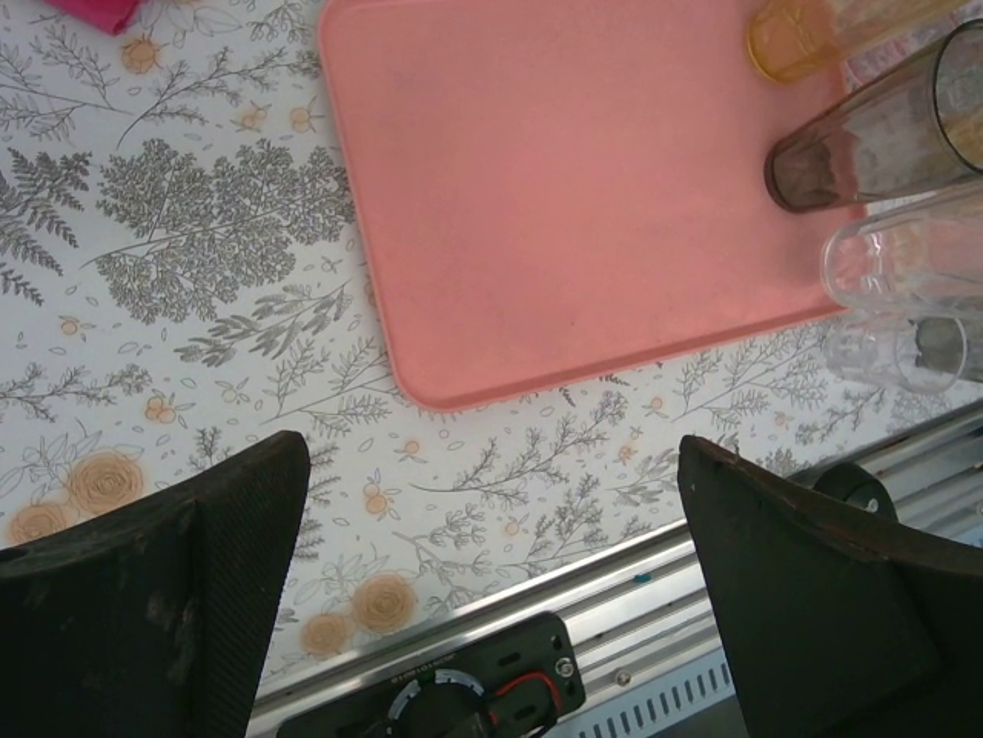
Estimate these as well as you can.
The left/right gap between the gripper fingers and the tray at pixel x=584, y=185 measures 6.3 cm to the right.
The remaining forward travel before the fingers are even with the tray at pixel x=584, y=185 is 28.1 cm.
